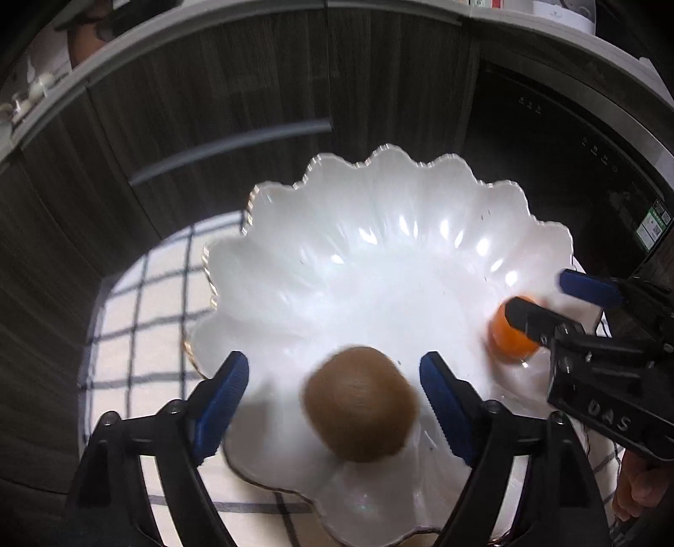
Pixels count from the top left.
[request] Which is nearer in depth, the spot at <407, 309> or the spot at <286, 470>?
[reply] That would be the spot at <286, 470>.
[request] Which one's further back, the spot at <367, 370> or the spot at <384, 77>?
[reply] The spot at <384, 77>, I'd say.
[request] I want the one farther from the camera, the spot at <439, 319> or the spot at <390, 463>.
[reply] The spot at <439, 319>.
[request] what depth is the spot at <140, 361> at
Give it in centimetres.
[reply] It's about 17.7 cm away.
[request] Estimate how far the spot at <407, 309> lies from the spot at <367, 370> in the physical scene. Give it in centimetres.
[reply] Roughly 8.9 cm.
